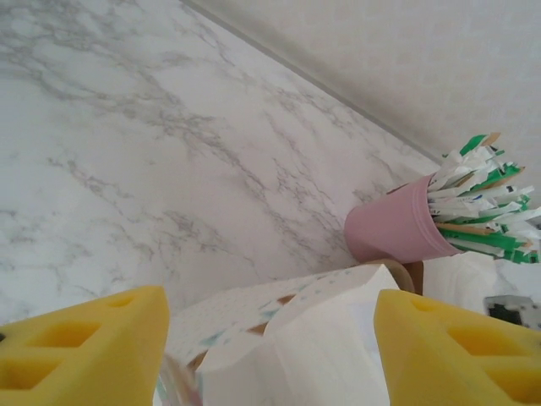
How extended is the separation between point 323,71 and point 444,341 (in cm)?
60.0

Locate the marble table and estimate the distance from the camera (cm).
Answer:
(127, 127), 41.9 cm

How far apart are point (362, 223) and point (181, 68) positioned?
0.352 m

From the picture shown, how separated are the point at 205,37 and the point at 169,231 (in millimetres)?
319

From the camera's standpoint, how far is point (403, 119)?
0.650 m

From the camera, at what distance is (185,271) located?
1.306 feet

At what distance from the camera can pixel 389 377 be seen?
85 mm

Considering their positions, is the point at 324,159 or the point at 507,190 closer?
the point at 507,190

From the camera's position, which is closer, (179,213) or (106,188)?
(106,188)

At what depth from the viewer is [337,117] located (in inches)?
23.58

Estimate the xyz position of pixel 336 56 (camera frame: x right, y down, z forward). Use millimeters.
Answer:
(117, -252, 566)

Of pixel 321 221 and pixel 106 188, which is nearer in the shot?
pixel 106 188

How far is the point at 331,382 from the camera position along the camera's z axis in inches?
6.03

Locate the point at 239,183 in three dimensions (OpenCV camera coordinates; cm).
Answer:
(-4.1, -2.6, 46.7)

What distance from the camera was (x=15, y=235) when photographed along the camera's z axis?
333 mm

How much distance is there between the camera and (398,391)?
0.079 metres

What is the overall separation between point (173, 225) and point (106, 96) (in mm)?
187

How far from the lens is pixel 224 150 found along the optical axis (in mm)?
472
